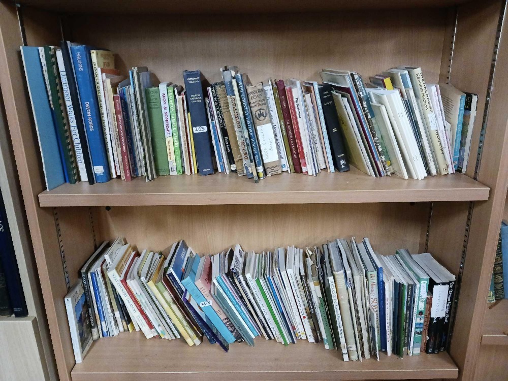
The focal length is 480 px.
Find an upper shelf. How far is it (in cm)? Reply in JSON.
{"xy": [267, 189], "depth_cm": 98.8}
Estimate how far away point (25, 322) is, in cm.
103.6
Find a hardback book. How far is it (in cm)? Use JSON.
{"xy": [43, 118], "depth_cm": 97.2}
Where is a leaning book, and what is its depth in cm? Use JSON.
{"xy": [79, 320], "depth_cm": 113.2}
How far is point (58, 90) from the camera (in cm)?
98.9
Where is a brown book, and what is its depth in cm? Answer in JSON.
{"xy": [263, 129], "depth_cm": 103.7}
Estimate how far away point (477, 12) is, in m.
1.022
